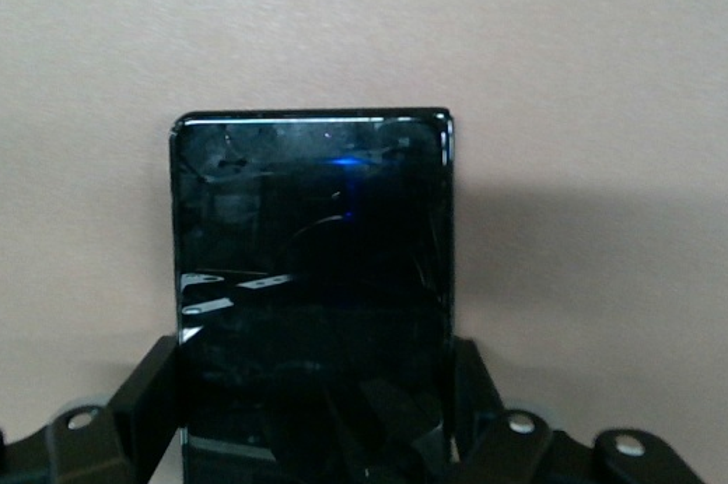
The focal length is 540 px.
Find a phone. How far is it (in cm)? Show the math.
Location: (315, 214)
Endpoints: (177, 302), (451, 302)
Size in the image = 451 − 177 = 274 px
True size ≈ 6.8 cm
Depth = focal length × true size / size in the image = 540 × 6.8 / 274 = 13.4 cm
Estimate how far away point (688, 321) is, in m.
0.148
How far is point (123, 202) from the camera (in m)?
0.149
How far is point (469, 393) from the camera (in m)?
0.123
